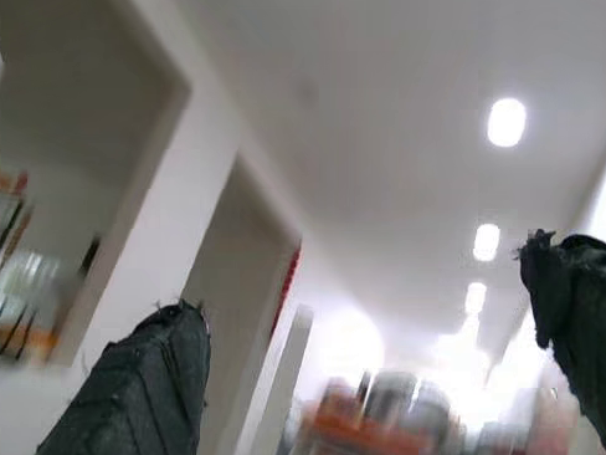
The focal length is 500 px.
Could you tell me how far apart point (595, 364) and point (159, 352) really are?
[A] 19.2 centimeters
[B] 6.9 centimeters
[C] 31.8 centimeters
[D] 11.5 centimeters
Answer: B
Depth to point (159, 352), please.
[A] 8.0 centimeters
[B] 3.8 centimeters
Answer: A
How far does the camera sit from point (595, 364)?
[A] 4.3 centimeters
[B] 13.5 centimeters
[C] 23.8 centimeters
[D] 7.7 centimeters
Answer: D
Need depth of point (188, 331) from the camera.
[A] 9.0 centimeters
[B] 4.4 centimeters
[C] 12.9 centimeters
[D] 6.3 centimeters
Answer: A
